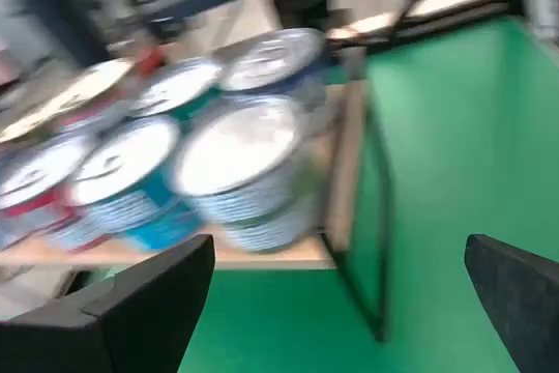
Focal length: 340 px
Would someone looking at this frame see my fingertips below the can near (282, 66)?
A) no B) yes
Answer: B
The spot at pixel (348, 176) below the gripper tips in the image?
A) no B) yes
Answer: A
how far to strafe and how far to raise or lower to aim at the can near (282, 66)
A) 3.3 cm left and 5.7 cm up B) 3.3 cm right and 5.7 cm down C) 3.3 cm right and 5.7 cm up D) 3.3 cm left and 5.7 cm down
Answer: A
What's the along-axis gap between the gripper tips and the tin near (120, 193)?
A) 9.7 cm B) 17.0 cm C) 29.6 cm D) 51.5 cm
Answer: A
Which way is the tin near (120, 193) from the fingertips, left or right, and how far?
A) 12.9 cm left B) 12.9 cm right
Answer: A
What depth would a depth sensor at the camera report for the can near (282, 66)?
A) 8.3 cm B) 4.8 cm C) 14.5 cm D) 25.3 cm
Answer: D
